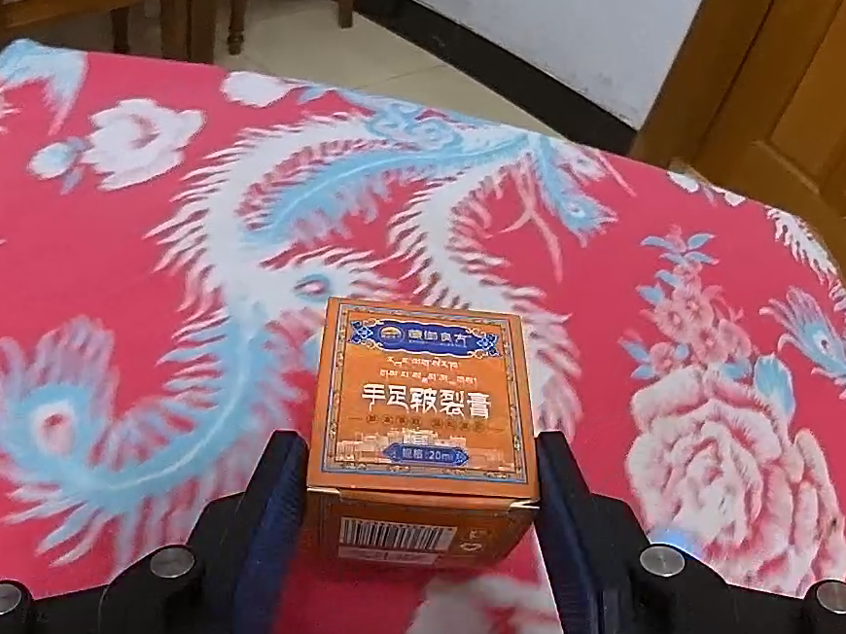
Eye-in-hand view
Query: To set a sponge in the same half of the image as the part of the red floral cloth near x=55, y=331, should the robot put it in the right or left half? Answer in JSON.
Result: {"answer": "left"}
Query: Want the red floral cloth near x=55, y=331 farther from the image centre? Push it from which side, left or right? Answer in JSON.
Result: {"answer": "right"}
